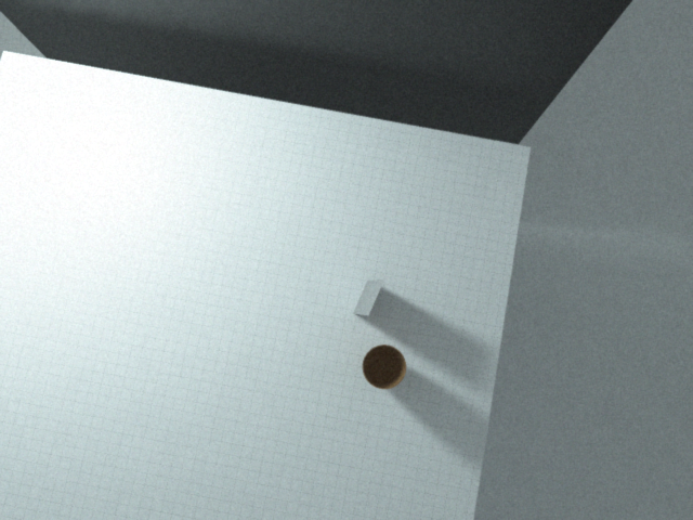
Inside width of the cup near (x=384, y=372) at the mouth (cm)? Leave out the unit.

6.9

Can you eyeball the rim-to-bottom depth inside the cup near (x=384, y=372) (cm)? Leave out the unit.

9.0

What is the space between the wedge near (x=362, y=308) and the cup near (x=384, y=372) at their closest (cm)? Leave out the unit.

5.0

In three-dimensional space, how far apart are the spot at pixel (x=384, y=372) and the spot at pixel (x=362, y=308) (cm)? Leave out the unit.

12.4

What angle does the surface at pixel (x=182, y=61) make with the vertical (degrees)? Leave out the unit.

0

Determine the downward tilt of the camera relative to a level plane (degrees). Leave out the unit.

81

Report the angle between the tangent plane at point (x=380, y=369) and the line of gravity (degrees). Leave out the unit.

90

